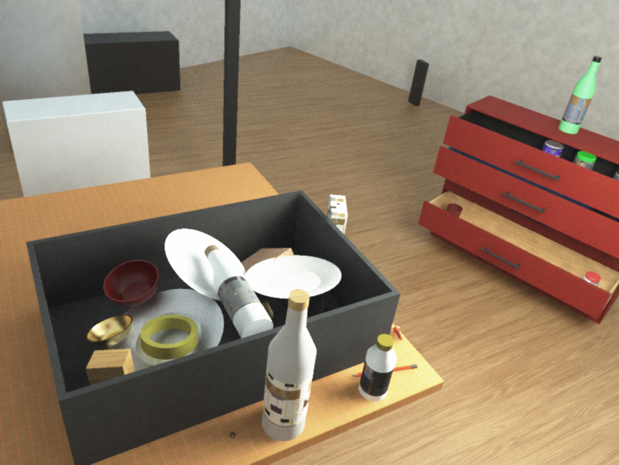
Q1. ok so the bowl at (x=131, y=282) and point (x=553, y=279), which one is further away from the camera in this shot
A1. Point (x=553, y=279).

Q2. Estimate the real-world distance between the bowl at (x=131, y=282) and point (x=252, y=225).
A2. About 32.1 cm.

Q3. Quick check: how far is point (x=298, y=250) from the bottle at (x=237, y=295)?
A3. About 41.3 cm.

